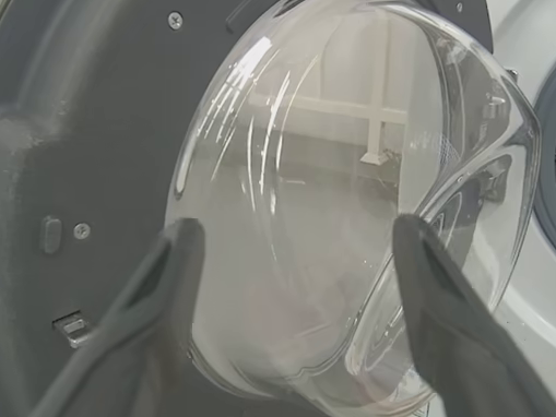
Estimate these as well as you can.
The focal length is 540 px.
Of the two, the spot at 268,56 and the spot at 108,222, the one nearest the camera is the spot at 108,222.
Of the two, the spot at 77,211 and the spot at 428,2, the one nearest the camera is the spot at 77,211.
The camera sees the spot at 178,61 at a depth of 22.9 centimetres.
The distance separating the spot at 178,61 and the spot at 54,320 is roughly 11.5 centimetres.
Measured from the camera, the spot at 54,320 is 21.2 centimetres away.
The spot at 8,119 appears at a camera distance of 20.0 centimetres.
